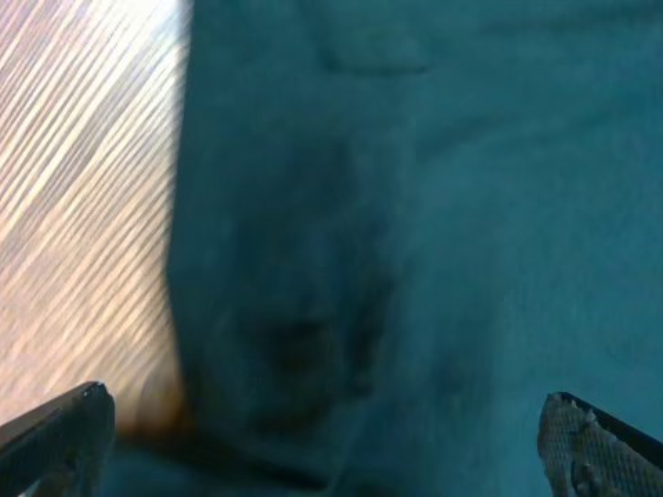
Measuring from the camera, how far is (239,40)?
0.188m

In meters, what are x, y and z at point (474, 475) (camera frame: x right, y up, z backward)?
(0.067, -0.107, -0.211)

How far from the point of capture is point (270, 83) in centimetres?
19.0

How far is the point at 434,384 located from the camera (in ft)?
0.675

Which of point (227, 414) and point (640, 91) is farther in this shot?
point (227, 414)

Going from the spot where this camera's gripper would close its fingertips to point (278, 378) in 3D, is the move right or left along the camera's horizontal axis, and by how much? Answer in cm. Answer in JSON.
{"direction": "left", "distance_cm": 2.3}

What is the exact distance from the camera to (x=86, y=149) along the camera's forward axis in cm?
19.8

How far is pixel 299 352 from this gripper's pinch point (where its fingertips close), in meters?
0.113

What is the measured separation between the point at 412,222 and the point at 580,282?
7.8 cm

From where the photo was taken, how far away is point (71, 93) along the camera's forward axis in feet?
0.638

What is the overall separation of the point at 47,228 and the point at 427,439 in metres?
0.201

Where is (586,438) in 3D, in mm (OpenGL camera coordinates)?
(45, -34, -79)

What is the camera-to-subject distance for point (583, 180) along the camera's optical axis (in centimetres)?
19.0

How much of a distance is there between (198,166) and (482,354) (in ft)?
0.499

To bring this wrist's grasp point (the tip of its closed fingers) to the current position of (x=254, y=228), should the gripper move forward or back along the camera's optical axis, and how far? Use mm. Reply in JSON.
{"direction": "forward", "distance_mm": 104}

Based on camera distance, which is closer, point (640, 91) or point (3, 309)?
point (640, 91)

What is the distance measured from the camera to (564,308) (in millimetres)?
198

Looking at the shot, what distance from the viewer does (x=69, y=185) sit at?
200 millimetres

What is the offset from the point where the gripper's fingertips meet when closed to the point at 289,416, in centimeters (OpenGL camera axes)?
(-1.8, -4.5, -11.6)

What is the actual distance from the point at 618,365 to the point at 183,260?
20.1cm

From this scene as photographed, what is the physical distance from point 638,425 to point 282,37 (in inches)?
9.21

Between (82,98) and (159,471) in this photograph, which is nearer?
(82,98)

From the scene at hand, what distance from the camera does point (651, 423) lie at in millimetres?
203

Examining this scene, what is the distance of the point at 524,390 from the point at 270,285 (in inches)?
4.92

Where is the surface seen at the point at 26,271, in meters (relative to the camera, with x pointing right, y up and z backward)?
(-0.143, -0.011, -0.207)
